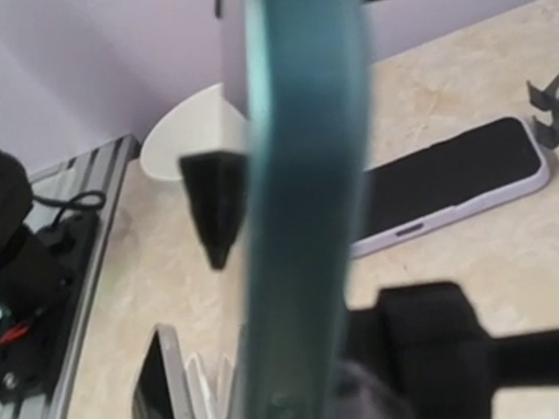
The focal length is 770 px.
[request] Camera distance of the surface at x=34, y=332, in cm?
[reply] 60 centimetres
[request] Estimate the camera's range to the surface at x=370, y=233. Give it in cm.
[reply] 51 centimetres
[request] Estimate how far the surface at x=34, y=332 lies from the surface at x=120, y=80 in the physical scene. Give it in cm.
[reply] 28 centimetres
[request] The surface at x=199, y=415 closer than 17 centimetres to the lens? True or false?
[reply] false
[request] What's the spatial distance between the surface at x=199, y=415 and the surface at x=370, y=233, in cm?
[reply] 18 centimetres
